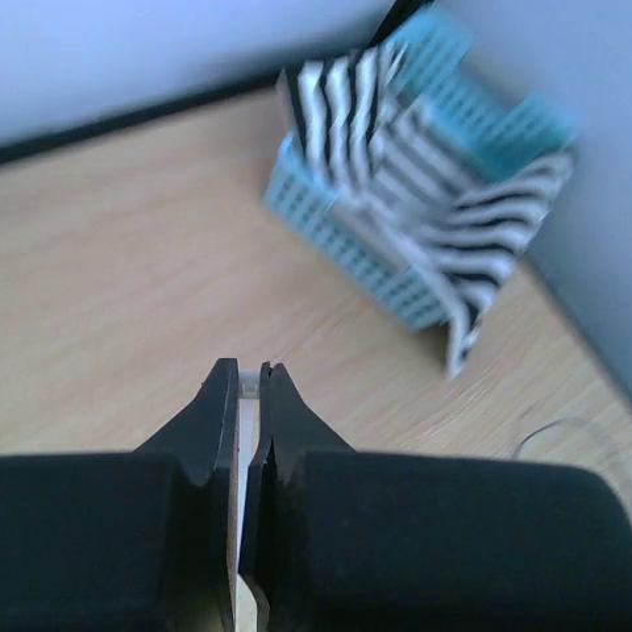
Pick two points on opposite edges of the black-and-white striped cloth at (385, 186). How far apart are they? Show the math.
Actual span ≈ 22.0 cm
Opposite edges: (295, 130), (514, 267)
Span in the image = √((514 - 295)² + (267 - 130)²) = 258 px
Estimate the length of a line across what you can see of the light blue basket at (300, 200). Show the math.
Actual span ≈ 19.5 cm
Opposite edges: (275, 166), (427, 326)
Span in the image = √((427 - 275)² + (326 - 166)²) = 221 px
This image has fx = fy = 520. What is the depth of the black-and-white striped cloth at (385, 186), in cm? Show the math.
Depth = focal length · actual span / span in the image = 520 · 22.0 / 258 = 44.3 cm
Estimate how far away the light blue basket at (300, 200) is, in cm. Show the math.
Depth = focal length · actual span / span in the image = 520 · 19.5 / 221 = 45.9 cm
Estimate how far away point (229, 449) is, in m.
0.084
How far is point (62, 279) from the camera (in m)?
0.404
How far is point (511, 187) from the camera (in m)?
0.487
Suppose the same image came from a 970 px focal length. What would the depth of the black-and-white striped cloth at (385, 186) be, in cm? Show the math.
Depth = focal length · actual span / span in the image = 970 · 22.0 / 258 = 82.7 cm
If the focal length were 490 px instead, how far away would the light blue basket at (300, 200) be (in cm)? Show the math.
Depth = focal length · actual span / span in the image = 490 · 19.5 / 221 = 43.2 cm
